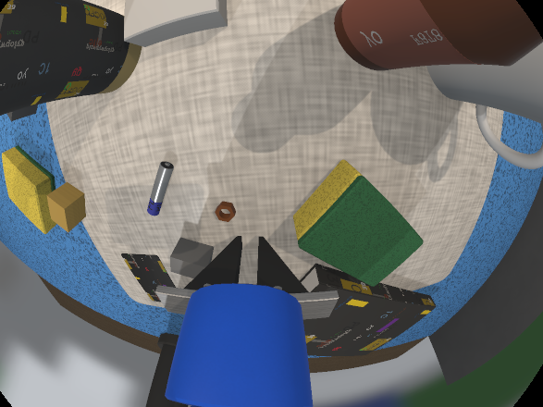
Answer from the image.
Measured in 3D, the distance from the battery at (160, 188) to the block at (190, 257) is 2.3 in.
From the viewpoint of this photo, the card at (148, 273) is 7.3 in away.
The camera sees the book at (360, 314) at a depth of 7.4 in.
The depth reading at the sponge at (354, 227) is 4.4 in.
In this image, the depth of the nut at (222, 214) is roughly 5.8 in.
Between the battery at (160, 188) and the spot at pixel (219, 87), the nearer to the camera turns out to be the spot at pixel (219, 87).
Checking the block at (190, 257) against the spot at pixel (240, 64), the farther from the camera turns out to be the block at (190, 257).
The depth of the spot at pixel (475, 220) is 6.4 in.
